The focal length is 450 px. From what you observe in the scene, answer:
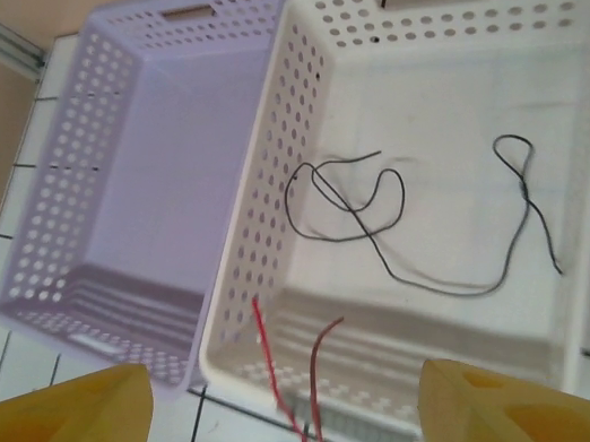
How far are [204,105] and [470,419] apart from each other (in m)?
0.438

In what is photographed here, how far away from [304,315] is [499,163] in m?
0.182

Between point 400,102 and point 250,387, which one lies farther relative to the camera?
point 400,102

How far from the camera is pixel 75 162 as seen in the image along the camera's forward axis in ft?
1.540

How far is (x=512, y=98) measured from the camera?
1.066 ft

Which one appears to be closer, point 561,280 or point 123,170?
point 561,280

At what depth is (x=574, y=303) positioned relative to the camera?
0.696 feet

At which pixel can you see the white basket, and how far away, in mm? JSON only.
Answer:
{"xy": [286, 92], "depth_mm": 345}

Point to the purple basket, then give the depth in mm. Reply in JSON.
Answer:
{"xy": [139, 148], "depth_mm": 494}

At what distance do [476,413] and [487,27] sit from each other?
0.323m

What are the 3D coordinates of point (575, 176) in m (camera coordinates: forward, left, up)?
(0.292, -0.179, 0.028)

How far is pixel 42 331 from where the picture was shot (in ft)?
1.237

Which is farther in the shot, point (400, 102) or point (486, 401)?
point (400, 102)

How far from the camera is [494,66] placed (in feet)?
1.101

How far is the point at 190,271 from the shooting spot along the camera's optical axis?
419 mm

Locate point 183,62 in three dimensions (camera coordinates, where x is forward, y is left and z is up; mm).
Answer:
(493, 125, 177)

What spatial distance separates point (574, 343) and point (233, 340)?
0.676ft

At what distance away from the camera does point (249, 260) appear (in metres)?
0.327

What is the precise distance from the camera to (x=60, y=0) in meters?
0.546
